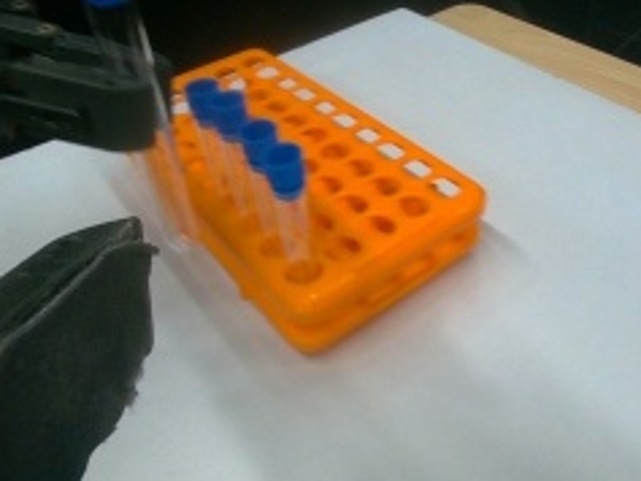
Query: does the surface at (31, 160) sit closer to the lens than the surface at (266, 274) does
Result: No.
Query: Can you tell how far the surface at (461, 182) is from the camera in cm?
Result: ~30.6 cm.
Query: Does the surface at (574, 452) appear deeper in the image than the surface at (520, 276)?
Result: No.
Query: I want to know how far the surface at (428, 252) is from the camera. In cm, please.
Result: ~30.8 cm.
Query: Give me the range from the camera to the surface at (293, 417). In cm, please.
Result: ~27.7 cm.
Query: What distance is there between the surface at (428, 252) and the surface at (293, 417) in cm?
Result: ~10.6 cm.
